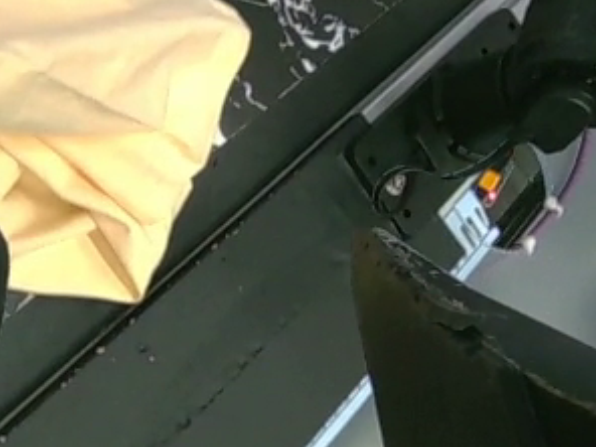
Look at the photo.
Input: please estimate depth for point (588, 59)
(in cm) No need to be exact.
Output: 42 cm
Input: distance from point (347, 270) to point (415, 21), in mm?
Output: 192 mm
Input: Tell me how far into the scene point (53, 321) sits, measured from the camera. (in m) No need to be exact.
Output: 0.38 m
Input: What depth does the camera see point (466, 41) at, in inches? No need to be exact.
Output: 22 in
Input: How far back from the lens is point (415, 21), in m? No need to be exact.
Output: 0.56 m
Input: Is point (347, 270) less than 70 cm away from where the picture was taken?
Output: yes
